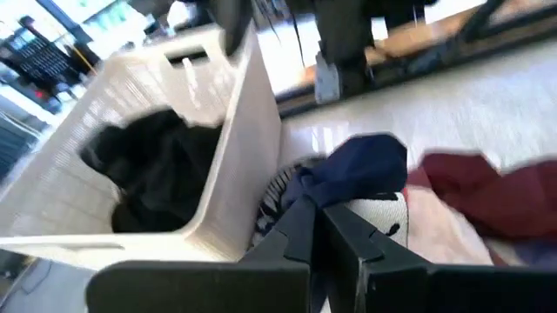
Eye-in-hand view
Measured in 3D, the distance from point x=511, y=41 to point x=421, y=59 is 13.1 centimeters.
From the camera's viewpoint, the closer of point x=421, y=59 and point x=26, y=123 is point x=421, y=59.
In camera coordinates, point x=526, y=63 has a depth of 42.6 centimeters.
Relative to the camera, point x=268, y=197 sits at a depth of 37.4 centimeters.
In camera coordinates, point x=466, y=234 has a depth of 28.5 centimeters.
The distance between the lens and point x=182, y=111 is 59.9 centimeters.
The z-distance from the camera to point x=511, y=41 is 44.8 centimeters.
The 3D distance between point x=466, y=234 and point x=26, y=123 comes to 492.7 centimeters.
